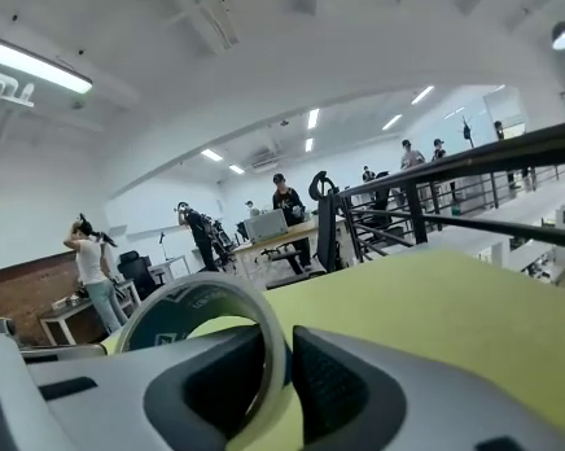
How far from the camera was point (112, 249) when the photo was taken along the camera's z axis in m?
2.592

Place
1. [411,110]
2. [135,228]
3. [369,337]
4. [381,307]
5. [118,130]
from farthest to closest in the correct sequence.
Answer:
[411,110], [135,228], [118,130], [381,307], [369,337]

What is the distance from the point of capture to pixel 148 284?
112.79 inches

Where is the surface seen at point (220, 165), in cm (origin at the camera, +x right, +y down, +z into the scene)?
(-166.7, -165.4, 510.4)

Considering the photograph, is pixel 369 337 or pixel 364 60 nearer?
pixel 369 337

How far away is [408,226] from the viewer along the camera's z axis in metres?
2.841

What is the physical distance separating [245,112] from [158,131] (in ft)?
4.245

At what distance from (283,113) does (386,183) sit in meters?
1.731

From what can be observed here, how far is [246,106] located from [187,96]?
2.944 ft

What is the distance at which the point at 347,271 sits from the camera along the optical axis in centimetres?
58.2

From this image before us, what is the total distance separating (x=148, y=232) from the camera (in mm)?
3513

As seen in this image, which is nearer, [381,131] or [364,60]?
[364,60]

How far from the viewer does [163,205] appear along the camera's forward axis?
159.90 inches

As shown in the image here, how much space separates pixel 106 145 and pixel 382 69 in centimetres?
427.3

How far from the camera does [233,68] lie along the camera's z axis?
2155 mm

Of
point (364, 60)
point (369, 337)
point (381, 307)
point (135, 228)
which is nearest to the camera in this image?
point (369, 337)

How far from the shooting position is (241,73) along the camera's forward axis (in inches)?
85.09

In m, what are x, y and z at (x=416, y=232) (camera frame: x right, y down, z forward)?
(0.672, 0.031, 0.878)

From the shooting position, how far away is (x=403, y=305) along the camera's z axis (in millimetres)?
328

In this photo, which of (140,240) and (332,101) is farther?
(140,240)

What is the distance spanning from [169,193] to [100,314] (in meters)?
3.447

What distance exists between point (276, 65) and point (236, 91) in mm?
611

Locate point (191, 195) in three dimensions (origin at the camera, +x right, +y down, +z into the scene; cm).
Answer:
(-251.7, -85.8, 509.7)
